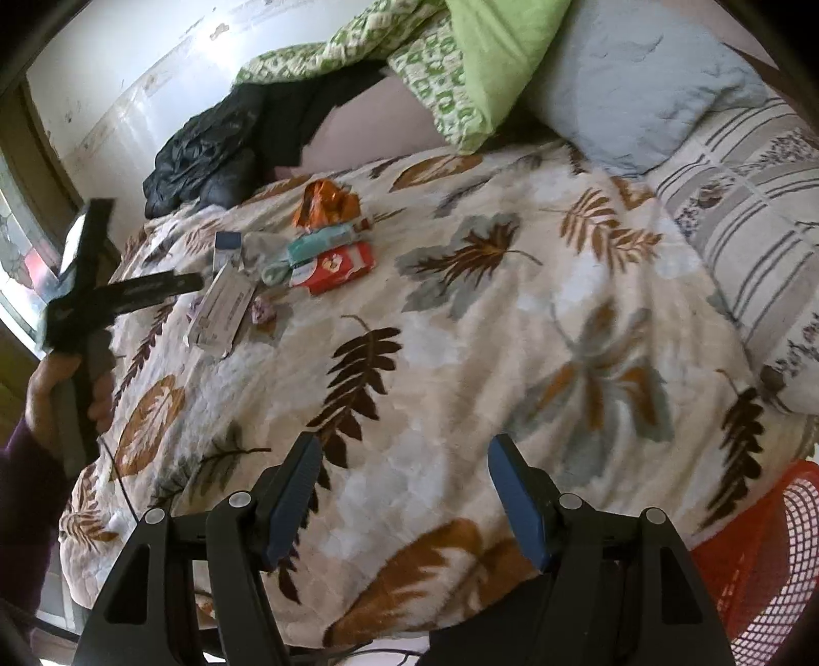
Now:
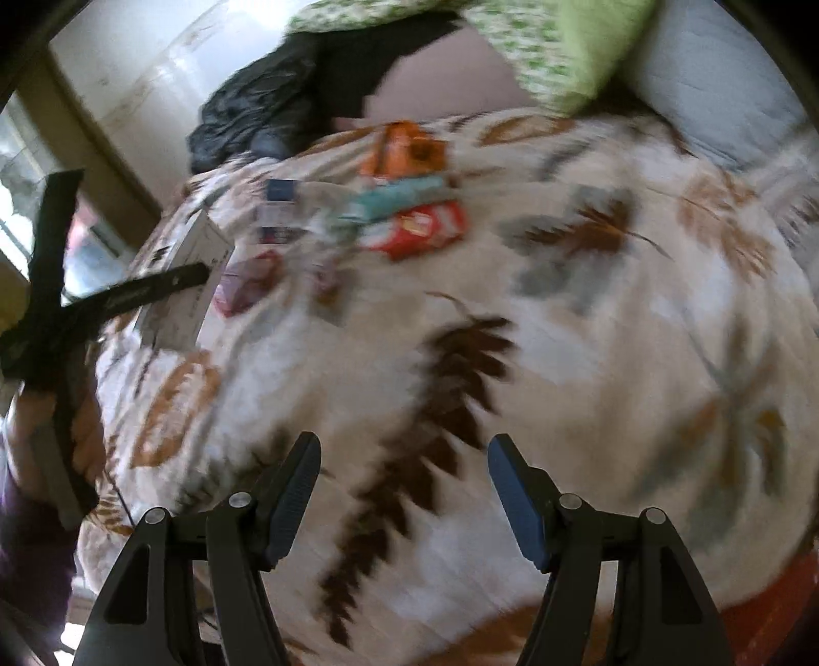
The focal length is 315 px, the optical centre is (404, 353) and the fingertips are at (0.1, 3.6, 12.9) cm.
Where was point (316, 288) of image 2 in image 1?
[258, 319]
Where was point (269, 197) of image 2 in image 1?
[218, 246]
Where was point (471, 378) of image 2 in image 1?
[368, 372]
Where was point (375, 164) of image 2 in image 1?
[299, 218]
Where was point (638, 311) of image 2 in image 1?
[501, 309]
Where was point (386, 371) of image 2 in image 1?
[309, 374]
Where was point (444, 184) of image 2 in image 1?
[353, 230]
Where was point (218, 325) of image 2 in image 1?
[180, 355]
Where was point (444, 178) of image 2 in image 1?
[354, 224]
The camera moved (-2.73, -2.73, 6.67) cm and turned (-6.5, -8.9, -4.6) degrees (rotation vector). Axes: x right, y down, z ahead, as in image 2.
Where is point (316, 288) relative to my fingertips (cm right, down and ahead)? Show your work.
Same point in image 1: (258, 319)
Lens distortion: too large to triangulate
Depth by eye ≈ 26.9 cm
Right of the camera ≈ -7.8 cm
Down from the camera ≈ -5.8 cm
Offset = (right, down, depth) - fingertips = (-7.8, -5.8, 26.9) - (0.1, 3.6, 12.9) = (-7.9, -9.4, 14.0) cm
Between the fingers? no
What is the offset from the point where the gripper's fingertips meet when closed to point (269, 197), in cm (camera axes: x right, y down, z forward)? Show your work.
Same point in image 1: (218, 246)
Lens distortion: too large to triangulate
Depth by eye ≈ 25.6 cm
Right of the camera ≈ -13.0 cm
Down from the camera ≈ -15.0 cm
Offset = (right, down, depth) - fingertips = (-13.0, -15.0, 25.6) - (0.1, 3.6, 12.9) = (-13.1, -18.6, 12.7) cm
Between the fingers? no
